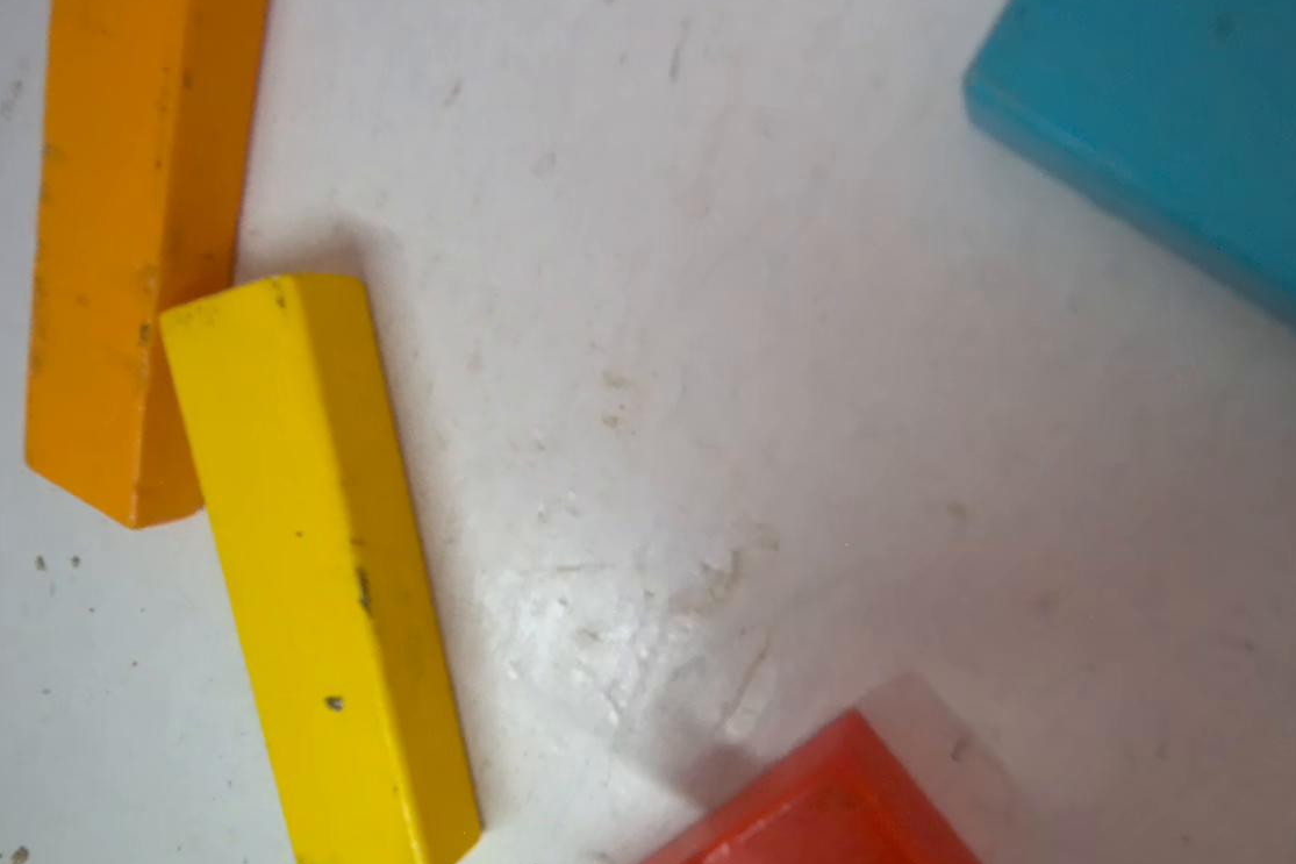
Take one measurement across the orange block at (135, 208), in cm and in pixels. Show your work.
Actual size ≈ 3.2 cm
Endpoints: (39, 202), (239, 216)
Size in pixels = sqrt((239 - 39)^2 + (216 - 202)^2) = 200 px
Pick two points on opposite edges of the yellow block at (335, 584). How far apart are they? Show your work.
Actual size ≈ 3.1 cm
Endpoints: (233, 610), (425, 562)
Size in pixels = sqrt((425 - 233)^2 + (610 - 562)^2) = 198 px
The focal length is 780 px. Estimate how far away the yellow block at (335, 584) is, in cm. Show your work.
Depth = focal length * actual size / size in pixels = 780 * 3.1 / 198 = 12.2 cm
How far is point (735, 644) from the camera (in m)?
0.115
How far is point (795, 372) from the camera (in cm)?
10.3
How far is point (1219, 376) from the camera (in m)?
0.086
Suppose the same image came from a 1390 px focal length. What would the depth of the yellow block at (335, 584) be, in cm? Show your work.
Depth = focal length * actual size / size in pixels = 1390 * 3.1 / 198 = 21.8 cm
